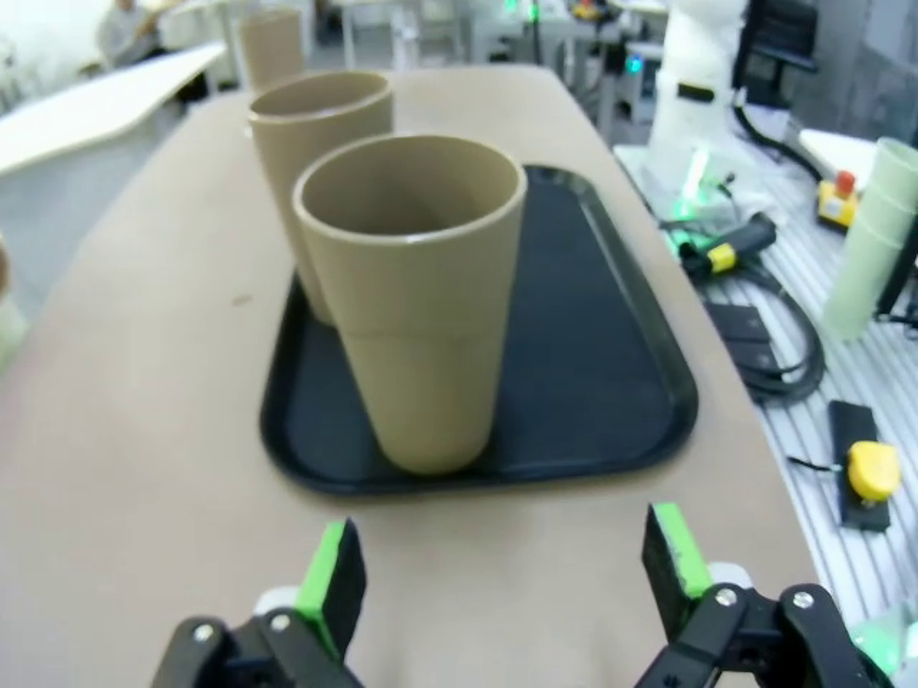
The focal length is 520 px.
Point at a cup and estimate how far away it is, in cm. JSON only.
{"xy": [412, 218], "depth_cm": 23.4}
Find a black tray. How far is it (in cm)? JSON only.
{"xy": [597, 397], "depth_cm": 30.5}
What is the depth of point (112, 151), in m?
0.824
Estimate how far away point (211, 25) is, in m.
2.917
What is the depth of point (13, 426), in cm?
29.8
